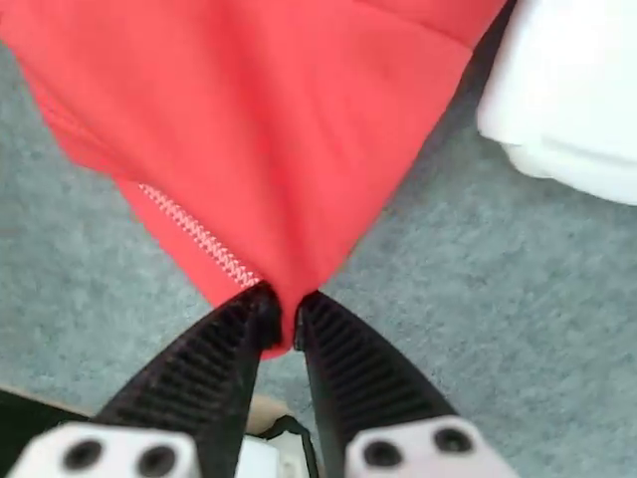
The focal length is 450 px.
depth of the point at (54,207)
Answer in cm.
18.6
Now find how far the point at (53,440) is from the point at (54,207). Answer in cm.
13.7
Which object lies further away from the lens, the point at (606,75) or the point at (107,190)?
point at (107,190)
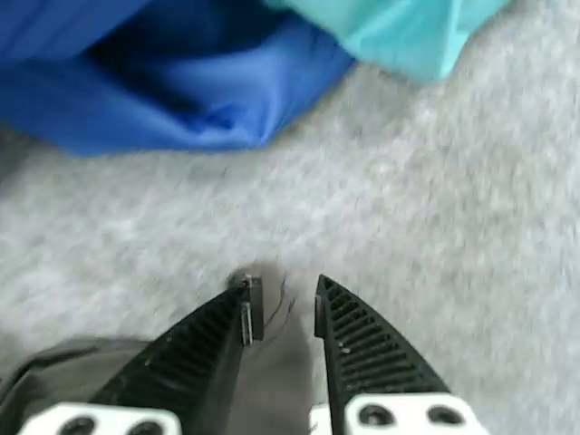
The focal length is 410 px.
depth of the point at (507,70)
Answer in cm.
15.7
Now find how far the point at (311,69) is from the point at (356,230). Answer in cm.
6.6
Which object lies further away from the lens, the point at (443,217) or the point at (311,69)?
point at (443,217)
